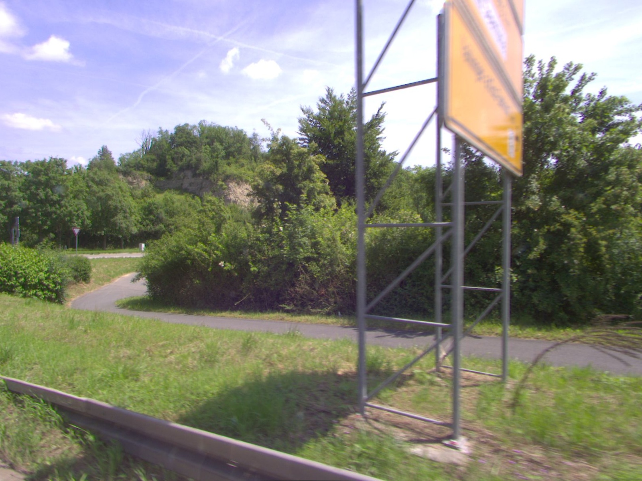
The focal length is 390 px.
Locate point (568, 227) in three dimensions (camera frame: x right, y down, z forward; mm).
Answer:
(5815, -277, 9545)

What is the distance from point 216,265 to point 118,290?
626 inches

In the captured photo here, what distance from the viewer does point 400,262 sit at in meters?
11.8

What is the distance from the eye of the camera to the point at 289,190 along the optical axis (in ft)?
53.3

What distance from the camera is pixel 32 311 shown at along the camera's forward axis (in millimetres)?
9687

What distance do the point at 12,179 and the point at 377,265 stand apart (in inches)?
2350

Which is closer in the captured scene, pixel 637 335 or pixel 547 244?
pixel 637 335

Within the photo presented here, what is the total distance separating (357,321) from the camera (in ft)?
36.5

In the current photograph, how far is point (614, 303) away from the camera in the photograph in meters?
9.22

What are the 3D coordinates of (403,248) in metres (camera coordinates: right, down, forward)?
(2.36, 0.22, 11.50)

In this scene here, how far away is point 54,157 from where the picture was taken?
5542 cm

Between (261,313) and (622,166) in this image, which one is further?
(261,313)

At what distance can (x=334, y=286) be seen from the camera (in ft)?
42.3

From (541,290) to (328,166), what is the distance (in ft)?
55.9

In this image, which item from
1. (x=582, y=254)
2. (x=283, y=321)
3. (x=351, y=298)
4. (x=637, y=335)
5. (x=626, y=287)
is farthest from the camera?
(x=351, y=298)

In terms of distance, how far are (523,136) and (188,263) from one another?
50.9 feet

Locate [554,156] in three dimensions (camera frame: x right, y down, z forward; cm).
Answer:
(548, -191, 956)

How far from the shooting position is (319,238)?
560 inches

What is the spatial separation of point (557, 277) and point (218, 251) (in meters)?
12.3

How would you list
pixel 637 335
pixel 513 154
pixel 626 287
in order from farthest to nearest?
pixel 626 287 → pixel 637 335 → pixel 513 154

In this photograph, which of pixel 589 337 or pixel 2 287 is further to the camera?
pixel 2 287

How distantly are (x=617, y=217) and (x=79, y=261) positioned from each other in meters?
30.9

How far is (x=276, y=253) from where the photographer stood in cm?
1437
